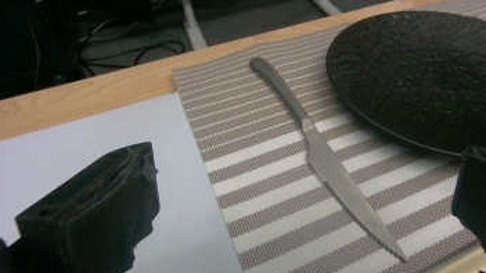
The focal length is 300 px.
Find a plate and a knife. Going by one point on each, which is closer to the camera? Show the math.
Plate: pixel (456, 75), depth ≈ 28.2 cm
Knife: pixel (323, 165), depth ≈ 22.6 cm
Comparison: 22.6 < 28.2
Closer to the camera: knife
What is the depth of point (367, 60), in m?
0.29
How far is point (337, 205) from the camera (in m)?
0.21
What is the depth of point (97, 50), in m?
1.53
